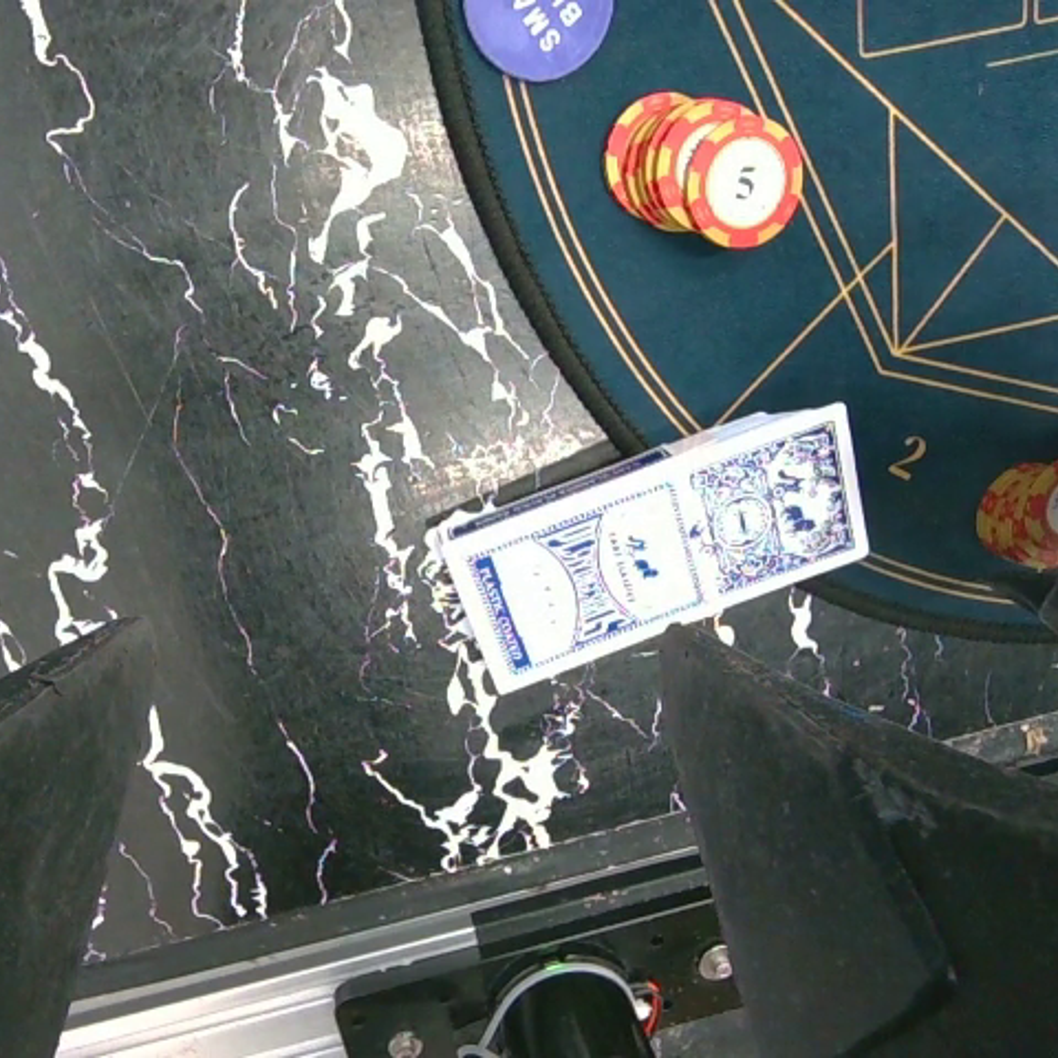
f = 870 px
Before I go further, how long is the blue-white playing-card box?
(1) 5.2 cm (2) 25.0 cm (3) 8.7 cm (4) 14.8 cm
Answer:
4
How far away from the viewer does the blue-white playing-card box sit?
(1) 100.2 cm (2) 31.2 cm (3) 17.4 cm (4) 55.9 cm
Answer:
2
